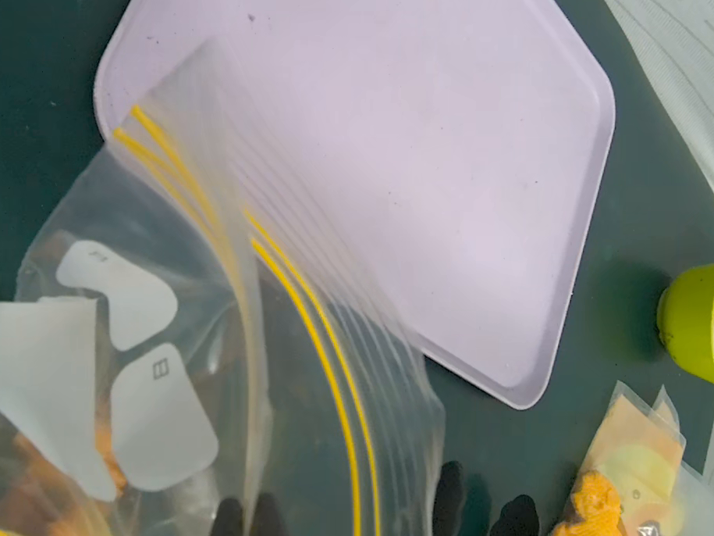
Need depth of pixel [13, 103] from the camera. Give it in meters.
0.186

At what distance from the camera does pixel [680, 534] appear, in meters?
0.546

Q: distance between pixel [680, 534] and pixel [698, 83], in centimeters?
38.8

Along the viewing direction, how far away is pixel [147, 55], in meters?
0.221

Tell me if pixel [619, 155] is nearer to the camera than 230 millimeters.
No.

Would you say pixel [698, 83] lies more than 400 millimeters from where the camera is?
Yes.

